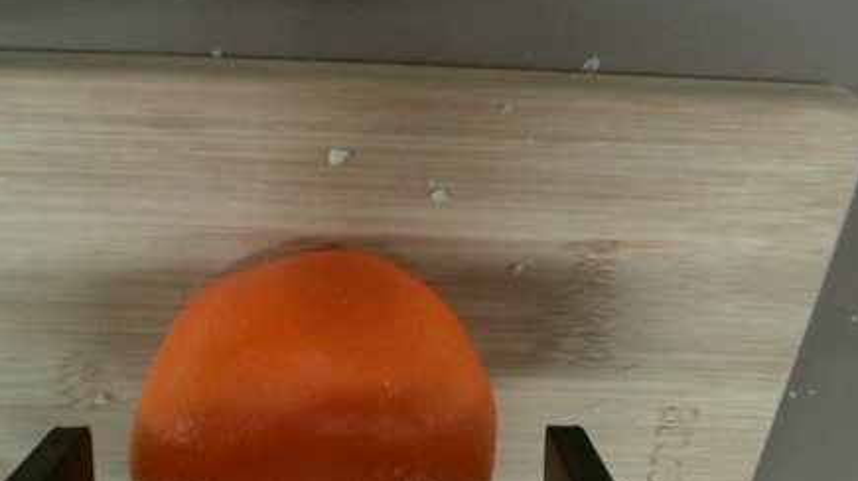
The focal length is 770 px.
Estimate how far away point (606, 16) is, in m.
0.17
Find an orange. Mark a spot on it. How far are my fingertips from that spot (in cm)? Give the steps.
Where the fingertips would meet: pixel (321, 443), depth ≈ 16.4 cm
Orange: pixel (312, 446), depth ≈ 13.1 cm
Forward = object depth − fingertip depth = 13.1 − 16.4 = -3.3 cm
Right of the fingertips ≈ 0.1 cm
Down from the fingertips ≈ -1.2 cm
Total distance = √(forward² + right² + down²) = √((-3.3)² + 0.1² + (-1.2)²) = 3.5 cm
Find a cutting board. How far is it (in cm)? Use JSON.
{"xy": [624, 233], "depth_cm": 17.3}
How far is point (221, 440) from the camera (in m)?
0.13
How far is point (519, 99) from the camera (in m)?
0.16
